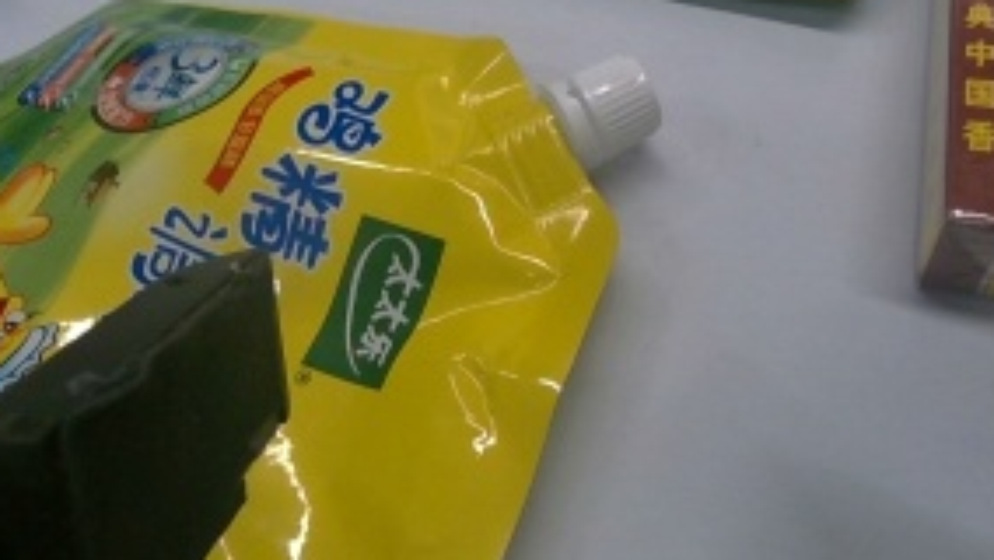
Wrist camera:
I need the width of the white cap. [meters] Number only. 0.022
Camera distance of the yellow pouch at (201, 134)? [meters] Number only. 0.173
